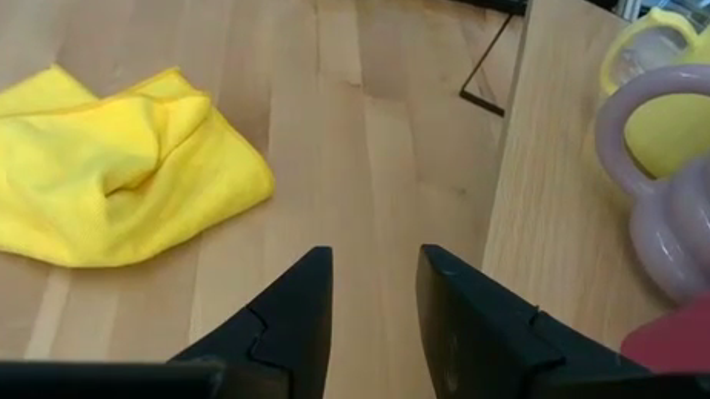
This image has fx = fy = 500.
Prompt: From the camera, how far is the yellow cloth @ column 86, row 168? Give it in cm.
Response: 32.4 cm.

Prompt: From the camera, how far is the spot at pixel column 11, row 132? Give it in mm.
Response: 340 mm.

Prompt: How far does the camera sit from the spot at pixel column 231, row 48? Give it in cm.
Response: 48.6 cm.

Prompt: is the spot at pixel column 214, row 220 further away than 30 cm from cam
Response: Yes.

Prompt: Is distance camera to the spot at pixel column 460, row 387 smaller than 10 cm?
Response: Yes.

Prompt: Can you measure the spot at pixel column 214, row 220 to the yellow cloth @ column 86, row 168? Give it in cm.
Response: 9.5 cm.

